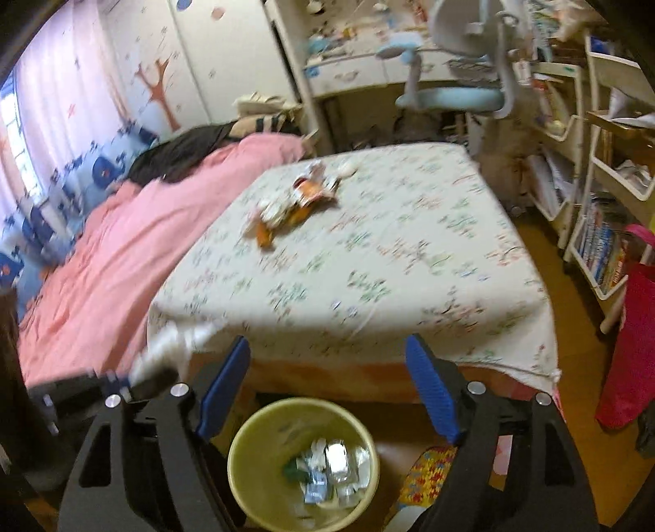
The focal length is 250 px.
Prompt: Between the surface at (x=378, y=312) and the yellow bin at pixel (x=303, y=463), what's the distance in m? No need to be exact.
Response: 0.42 m

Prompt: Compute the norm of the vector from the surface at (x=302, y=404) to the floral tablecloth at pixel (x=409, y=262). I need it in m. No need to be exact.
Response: 0.25 m

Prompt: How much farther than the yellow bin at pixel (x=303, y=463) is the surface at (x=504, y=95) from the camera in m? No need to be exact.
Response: 0.08 m

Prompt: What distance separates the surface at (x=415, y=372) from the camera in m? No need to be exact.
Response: 0.10 m

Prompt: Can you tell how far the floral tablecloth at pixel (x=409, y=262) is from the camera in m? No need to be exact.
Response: 0.24 m

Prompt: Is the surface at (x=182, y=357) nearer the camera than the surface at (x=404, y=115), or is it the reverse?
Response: The surface at (x=182, y=357)

